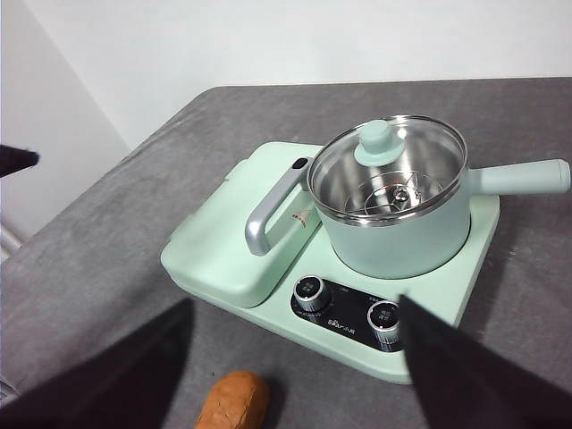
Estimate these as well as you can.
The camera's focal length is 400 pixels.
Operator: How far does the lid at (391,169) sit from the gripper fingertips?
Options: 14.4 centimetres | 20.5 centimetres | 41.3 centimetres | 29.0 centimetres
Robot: 29.0 centimetres
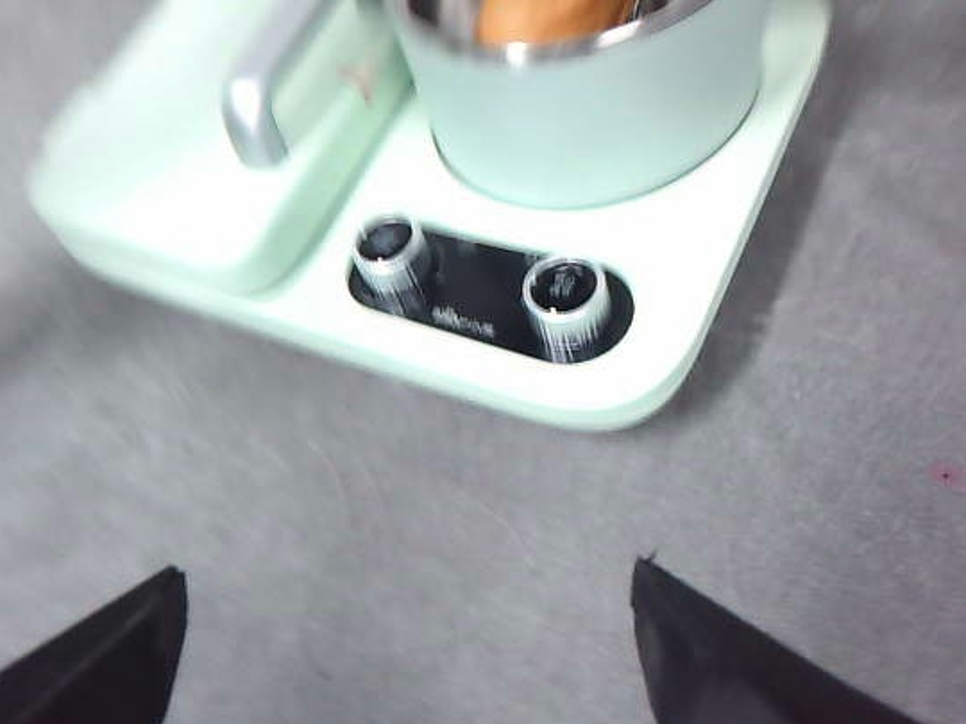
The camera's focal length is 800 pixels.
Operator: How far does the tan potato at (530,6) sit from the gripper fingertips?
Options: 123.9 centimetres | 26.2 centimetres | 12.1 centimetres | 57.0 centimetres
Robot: 26.2 centimetres
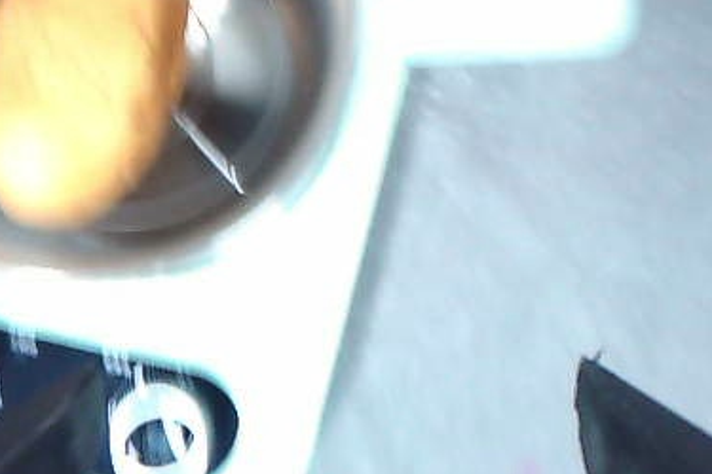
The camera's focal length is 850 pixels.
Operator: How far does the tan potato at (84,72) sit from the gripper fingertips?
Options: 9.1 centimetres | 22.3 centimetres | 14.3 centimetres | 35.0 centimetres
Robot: 14.3 centimetres
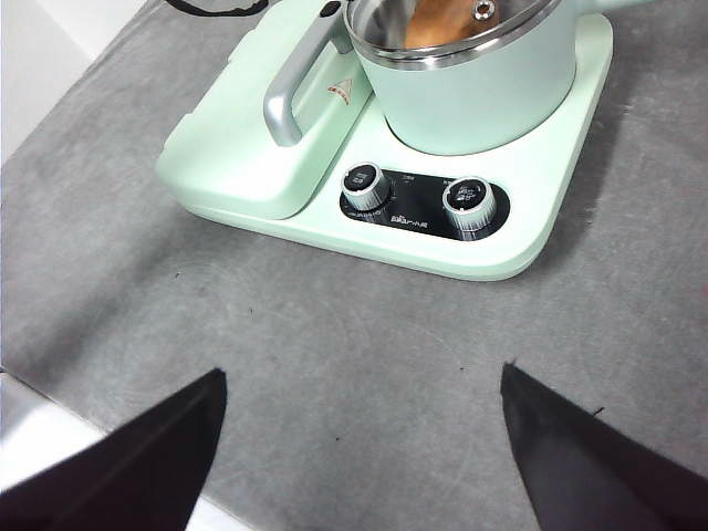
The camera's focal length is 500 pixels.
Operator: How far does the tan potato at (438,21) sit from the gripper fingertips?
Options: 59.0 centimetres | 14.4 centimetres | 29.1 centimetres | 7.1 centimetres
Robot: 29.1 centimetres
